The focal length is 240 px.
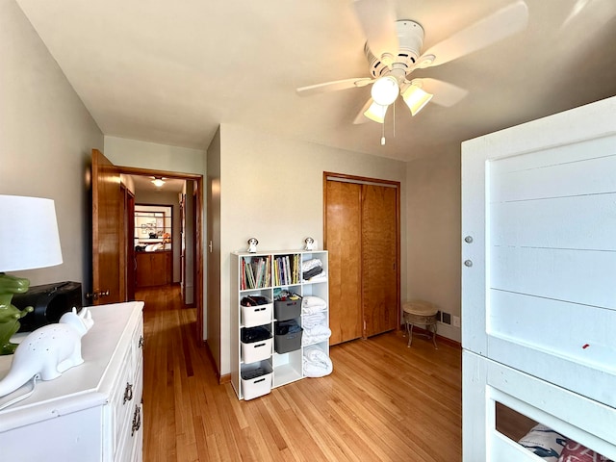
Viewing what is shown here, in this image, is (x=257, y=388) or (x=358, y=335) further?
(x=358, y=335)

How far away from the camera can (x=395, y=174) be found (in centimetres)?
340

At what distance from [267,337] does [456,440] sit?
1.52 m

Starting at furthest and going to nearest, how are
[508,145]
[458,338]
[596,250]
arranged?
1. [458,338]
2. [508,145]
3. [596,250]

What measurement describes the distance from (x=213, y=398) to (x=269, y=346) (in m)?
0.61

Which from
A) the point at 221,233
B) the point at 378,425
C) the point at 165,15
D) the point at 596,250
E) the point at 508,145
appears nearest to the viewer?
the point at 596,250

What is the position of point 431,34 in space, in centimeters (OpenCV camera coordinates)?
(62, -98, 120)

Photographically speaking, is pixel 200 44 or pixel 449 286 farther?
pixel 449 286

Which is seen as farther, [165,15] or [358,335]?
[358,335]

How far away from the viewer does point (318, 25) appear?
1158 millimetres

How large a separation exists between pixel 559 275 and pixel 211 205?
2.80 metres

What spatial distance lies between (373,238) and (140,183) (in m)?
5.10

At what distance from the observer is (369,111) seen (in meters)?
1.50

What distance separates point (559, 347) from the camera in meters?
0.76

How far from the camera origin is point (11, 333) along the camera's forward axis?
75cm

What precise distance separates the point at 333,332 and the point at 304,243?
118cm

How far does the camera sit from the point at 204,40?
127 centimetres

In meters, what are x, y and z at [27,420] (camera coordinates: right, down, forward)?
(-0.60, 0.40, 0.51)

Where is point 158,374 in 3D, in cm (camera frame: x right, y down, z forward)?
(-147, 141, 237)

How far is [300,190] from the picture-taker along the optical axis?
8.66ft

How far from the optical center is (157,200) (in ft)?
21.0

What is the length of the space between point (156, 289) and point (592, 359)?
23.0 ft

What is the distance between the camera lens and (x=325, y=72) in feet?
4.91
